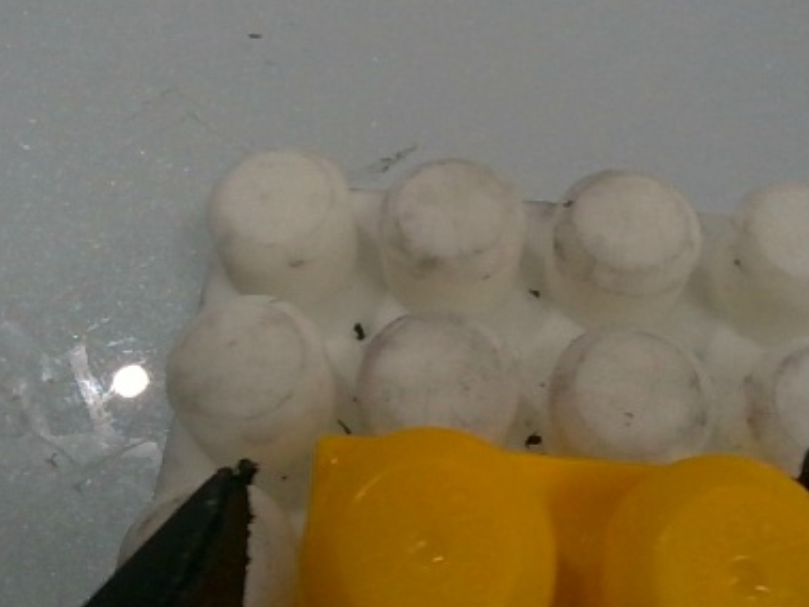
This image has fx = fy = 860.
1. Please give the three-axis offset from the jaws to the yellow block at (570, 584). In centimetres, please.
Right 0.7cm / down 0.4cm / back 1.5cm
